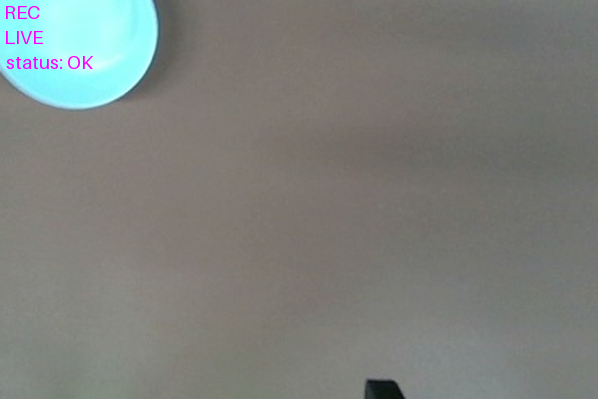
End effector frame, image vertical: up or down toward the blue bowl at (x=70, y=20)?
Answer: up
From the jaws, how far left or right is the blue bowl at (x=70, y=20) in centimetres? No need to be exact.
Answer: left: 11
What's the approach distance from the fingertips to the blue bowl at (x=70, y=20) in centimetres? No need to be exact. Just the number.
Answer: 33
